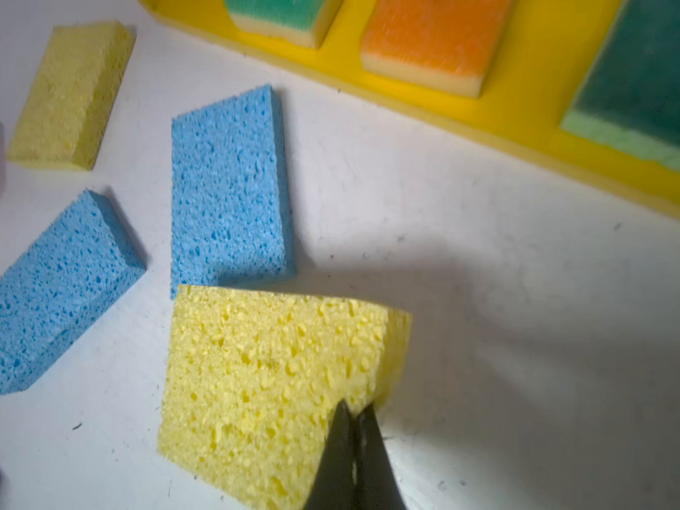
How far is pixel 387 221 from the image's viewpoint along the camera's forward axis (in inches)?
6.41

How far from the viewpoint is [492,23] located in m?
0.13

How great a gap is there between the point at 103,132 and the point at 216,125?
0.12 metres

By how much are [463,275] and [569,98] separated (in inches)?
3.84

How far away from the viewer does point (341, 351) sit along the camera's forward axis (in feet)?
0.31

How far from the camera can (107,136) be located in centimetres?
24.3

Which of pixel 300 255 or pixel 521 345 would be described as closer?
pixel 521 345

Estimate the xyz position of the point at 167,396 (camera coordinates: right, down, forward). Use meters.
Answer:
(-0.076, 0.059, 0.132)

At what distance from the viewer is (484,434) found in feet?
0.43

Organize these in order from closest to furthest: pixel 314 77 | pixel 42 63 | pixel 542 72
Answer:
pixel 542 72 < pixel 314 77 < pixel 42 63

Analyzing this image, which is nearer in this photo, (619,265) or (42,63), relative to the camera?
(619,265)

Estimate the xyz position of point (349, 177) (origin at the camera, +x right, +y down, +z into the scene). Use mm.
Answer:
(7, -44, 175)

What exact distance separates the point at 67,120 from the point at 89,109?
0.02m

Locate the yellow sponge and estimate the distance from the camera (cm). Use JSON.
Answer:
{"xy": [265, 375], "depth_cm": 10.9}

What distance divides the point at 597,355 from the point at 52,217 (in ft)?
1.22

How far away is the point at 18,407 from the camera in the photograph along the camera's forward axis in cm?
21.2

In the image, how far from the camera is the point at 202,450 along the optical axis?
11.7 cm

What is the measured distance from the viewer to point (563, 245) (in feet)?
0.44
